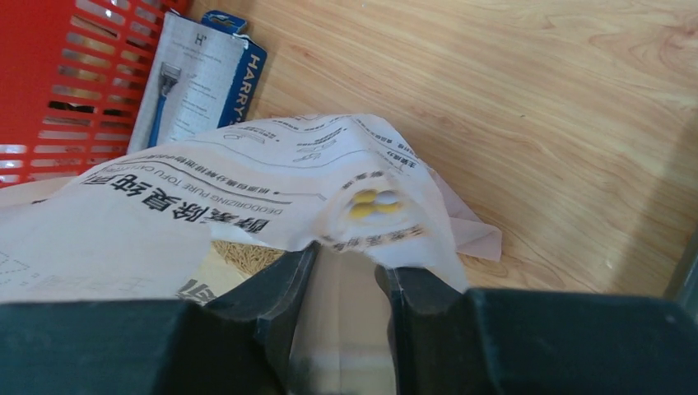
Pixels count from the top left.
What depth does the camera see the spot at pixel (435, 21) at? The depth is 28.2 cm.
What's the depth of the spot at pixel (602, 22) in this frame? Looks like 23.7 cm.
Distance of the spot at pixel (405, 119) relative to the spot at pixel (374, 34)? Roughly 8.0 cm in a straight line.
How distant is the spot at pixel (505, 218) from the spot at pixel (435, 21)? My estimate is 16.5 cm.
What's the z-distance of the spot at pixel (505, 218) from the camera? The depth is 26.5 cm.
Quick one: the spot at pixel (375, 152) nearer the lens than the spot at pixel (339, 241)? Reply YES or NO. NO
